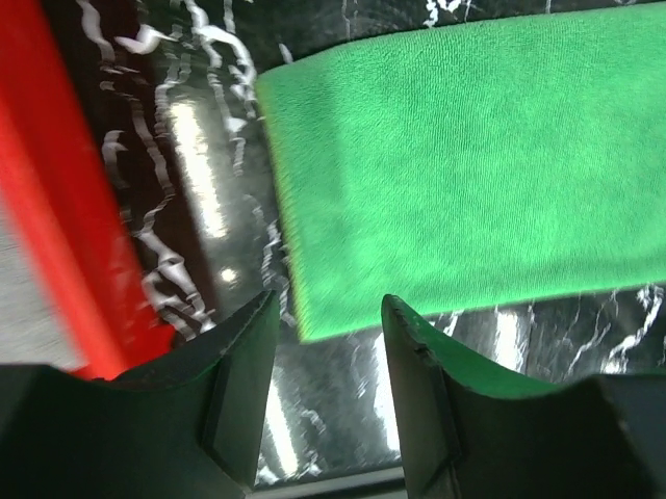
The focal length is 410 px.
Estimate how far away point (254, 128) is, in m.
0.194
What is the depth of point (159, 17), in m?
0.170
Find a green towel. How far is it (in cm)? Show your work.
Pixel: (477, 163)
Edges: (458, 26), (505, 302)
Size in the image = √((505 - 458)² + (302 - 26)²) = 280 px
Actual size ≈ 14.2 cm
Depth = focal length · actual size / size in the image = 410 · 14.2 / 280 = 20.8 cm
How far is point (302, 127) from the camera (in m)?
0.185
